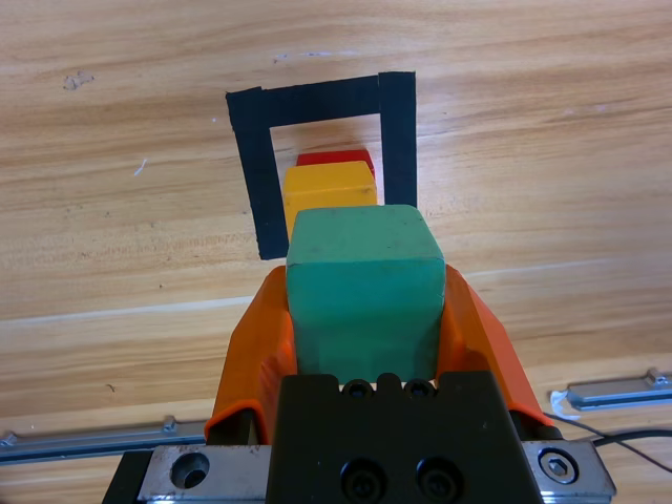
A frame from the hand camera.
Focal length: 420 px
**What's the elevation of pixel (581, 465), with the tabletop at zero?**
7.6 in

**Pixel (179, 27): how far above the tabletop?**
0.0 in

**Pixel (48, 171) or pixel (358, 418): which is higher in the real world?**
pixel (358, 418)

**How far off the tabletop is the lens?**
9.4 in

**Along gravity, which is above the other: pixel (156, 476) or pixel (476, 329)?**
pixel (156, 476)

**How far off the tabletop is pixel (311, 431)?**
7.5 in

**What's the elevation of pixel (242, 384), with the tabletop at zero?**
6.7 in

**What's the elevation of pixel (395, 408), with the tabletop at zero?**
7.3 in

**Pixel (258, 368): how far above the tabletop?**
6.5 in

